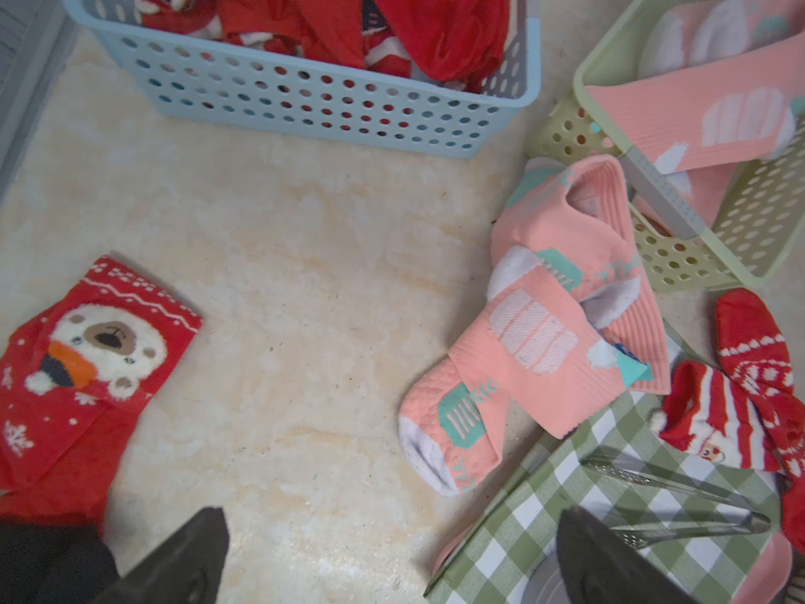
whats the distance to the red bear sock at <76, 369> from the gripper fingers
Use mm.
235 mm
